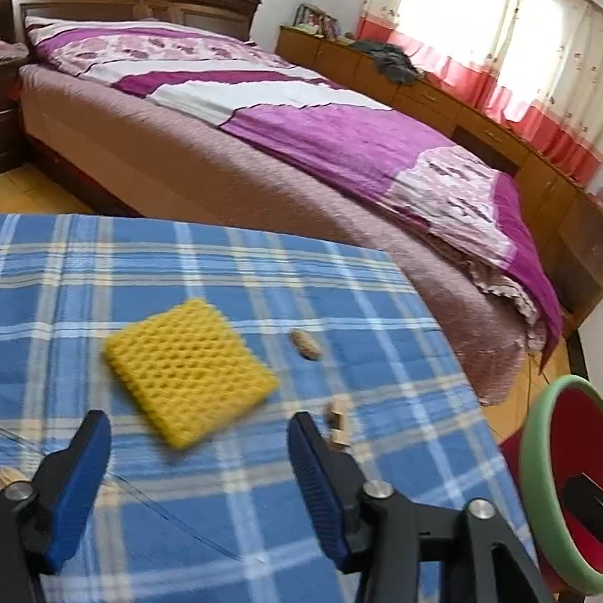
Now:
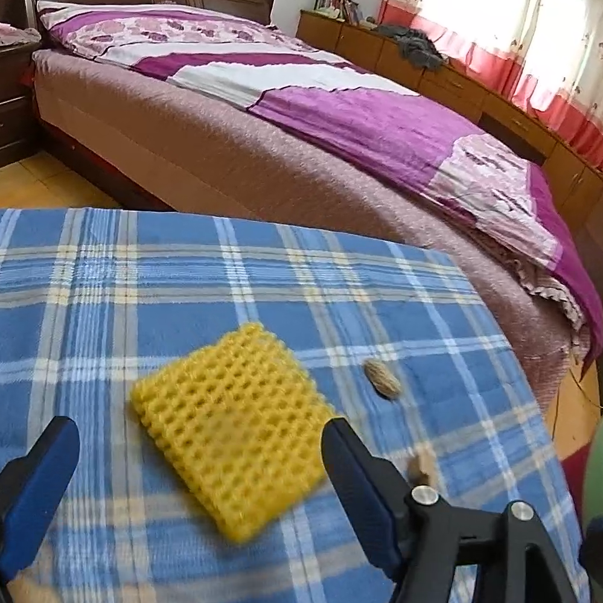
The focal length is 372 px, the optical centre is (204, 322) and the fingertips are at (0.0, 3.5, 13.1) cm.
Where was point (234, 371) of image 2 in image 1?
[180, 330]
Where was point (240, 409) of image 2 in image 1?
[183, 356]
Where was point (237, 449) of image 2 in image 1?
[180, 383]
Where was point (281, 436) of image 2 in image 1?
[214, 376]
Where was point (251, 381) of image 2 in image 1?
[192, 337]
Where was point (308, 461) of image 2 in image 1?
[234, 393]
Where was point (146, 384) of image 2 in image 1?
[115, 336]
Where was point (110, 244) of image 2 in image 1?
[91, 242]
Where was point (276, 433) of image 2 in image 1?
[210, 373]
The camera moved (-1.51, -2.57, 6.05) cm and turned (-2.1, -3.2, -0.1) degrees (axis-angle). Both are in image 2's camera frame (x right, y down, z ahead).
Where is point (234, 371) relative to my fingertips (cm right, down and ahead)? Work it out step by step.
Same point in image 1: (180, 330)
Lens distortion: small
With the camera's turn undone = (180, 330) rotated by (2.1, 3.2, 0.1) degrees = (201, 316)
Disparity in y = 316 - 371 = -55 px
Pixels from centre = 316 - 322 = -6 px
Depth = (focal length * move down - pixels from centre * move ahead) / disparity = (372 * (-2.57) - (-6) * 6.05) / (-55) = (-956.04 - (-36.3)) / (-55) = -919.74 / (-55) = 16.7 cm
Right of the camera = (x - centre x) * depth / focal length = (234 - 204) * 16.7 / 372 = 1.3 cm
Down from the camera = (y - centre y) * depth / focal length = (371 - 322) * 16.7 / 372 = 2.2 cm
From the fingertips = (right, down, depth) - fingertips = (1.3, 2.2, 16.7) - (0.0, 3.5, 13.1) = (1.3, -1.3, 3.6) cm
Would the fingertips close on that exact spot? no
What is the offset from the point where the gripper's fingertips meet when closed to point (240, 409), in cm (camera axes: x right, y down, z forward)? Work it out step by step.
Same point in image 1: (183, 356)
Lens distortion: small
With the camera's turn undone = (183, 356) rotated by (2.1, 3.2, 0.1) degrees = (204, 342)
Disparity in y = 342 - 409 = -67 px
Pixels from centre = 342 - 322 = 20 px
Depth = (focal length * move down - pixels from centre * move ahead) / disparity = (372 * (-2.57) - 20 * 6.05) / (-67) = (-956.04 - 121) / (-67) = -1077.04 / (-67) = 16.1 cm
Right of the camera = (x - centre x) * depth / focal length = (240 - 204) * 16.1 / 372 = 1.6 cm
Down from the camera = (y - centre y) * depth / focal length = (409 - 322) * 16.1 / 372 = 3.8 cm
From the fingertips = (right, down, depth) - fingertips = (1.6, 3.8, 16.1) - (0.0, 3.5, 13.1) = (1.6, 0.3, 3.0) cm
Would the fingertips close on that exact spot? no
